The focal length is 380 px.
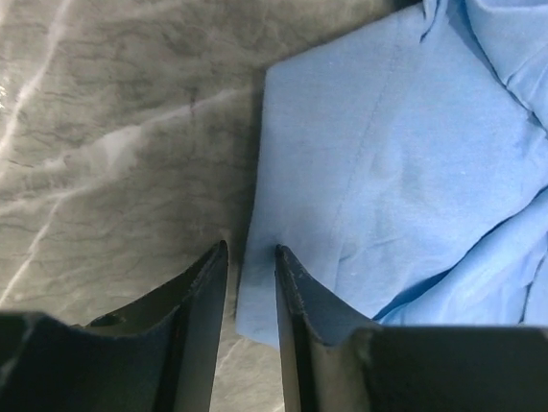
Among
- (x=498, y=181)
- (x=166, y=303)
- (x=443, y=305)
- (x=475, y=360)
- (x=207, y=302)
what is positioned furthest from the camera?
(x=443, y=305)

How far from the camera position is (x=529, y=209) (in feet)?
0.659

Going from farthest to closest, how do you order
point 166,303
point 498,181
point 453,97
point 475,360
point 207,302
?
point 498,181 > point 453,97 > point 207,302 > point 166,303 > point 475,360

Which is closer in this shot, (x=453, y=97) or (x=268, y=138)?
(x=268, y=138)

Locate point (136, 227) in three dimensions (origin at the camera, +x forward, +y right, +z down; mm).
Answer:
(131, -48, 7)

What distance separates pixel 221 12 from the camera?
0.351 ft

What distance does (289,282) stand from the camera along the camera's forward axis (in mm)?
102

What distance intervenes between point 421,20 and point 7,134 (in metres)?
0.136

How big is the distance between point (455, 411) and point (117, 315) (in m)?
0.067

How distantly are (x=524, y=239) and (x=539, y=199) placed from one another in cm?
2.3

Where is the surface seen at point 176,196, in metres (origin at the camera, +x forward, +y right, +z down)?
(0.131, -0.034, -0.003)

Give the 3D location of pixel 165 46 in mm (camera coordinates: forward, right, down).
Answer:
(105, -31, -45)

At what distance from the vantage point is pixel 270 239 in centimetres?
15.2

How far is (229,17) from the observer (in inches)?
4.28

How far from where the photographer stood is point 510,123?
0.554 feet

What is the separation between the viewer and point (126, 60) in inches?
4.05

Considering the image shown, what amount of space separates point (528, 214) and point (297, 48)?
0.160 m

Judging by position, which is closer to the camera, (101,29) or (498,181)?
(101,29)

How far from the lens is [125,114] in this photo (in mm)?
110

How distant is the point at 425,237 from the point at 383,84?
0.085m

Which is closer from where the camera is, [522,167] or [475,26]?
[475,26]

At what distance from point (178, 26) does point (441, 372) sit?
10.5 centimetres

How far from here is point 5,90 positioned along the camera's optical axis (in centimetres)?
9.5
